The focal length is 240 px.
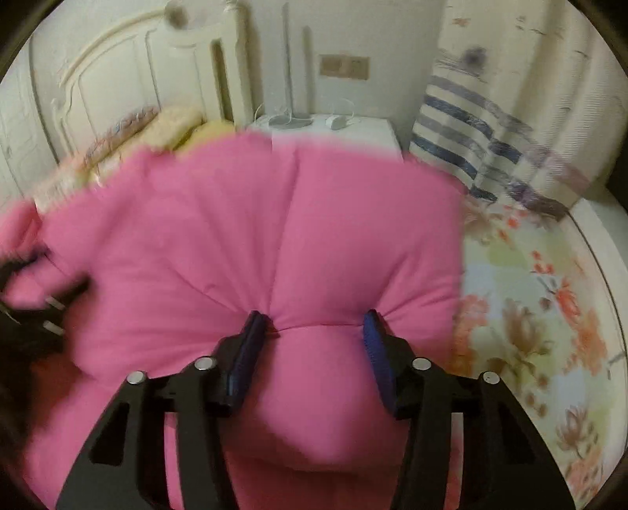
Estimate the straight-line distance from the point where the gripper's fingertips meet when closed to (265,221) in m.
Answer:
0.07

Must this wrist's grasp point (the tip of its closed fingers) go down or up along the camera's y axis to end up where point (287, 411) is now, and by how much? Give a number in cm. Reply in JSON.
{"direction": "down", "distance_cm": 1.8}

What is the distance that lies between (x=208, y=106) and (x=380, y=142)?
692mm

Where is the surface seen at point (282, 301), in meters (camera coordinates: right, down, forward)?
(-0.015, 0.019, 0.109)

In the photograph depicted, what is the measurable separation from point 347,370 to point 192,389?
5.9cm

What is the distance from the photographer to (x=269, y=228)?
133mm

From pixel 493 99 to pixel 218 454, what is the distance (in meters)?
0.66

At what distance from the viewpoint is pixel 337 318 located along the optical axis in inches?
4.25

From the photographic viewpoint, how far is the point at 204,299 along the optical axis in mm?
121

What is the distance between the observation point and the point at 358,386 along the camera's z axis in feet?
0.28

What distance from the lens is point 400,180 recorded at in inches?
5.66

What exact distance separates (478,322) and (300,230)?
14.0 centimetres

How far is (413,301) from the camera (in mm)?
112

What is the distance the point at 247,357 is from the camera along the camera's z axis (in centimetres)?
8.3

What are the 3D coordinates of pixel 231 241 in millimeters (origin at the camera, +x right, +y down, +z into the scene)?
(-47, -10, 131)

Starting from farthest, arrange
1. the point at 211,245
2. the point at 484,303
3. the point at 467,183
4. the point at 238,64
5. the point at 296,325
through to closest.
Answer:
1. the point at 238,64
2. the point at 467,183
3. the point at 484,303
4. the point at 211,245
5. the point at 296,325

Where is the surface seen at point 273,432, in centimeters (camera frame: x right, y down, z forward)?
(-1.5, 6.2, 7.0)

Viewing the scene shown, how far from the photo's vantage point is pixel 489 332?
137 millimetres

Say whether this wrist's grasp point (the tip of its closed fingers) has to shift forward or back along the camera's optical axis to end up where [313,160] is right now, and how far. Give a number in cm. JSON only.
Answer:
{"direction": "forward", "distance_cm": 2.7}

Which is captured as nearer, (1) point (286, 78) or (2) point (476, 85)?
(2) point (476, 85)

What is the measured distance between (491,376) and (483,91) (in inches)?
24.39

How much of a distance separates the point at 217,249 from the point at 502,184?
512 millimetres

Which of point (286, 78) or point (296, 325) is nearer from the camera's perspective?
point (296, 325)

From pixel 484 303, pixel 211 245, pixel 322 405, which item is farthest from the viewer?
pixel 484 303

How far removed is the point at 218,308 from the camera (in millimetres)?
118

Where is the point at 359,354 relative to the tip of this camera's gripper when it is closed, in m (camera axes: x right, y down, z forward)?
(0.017, 0.004, -0.033)

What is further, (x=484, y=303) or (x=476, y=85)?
(x=476, y=85)
